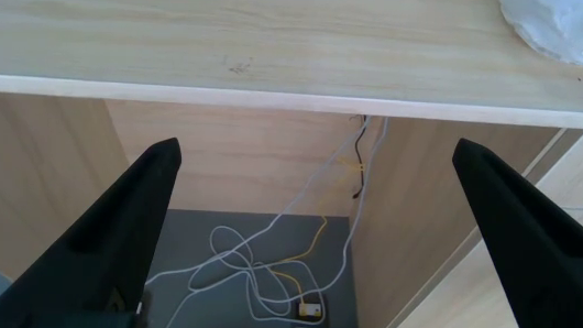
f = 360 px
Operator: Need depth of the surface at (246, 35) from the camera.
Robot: about 14.2 in
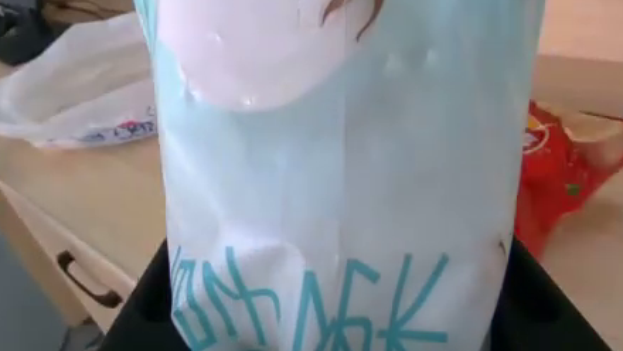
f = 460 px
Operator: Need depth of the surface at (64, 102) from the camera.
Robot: about 26.3 in
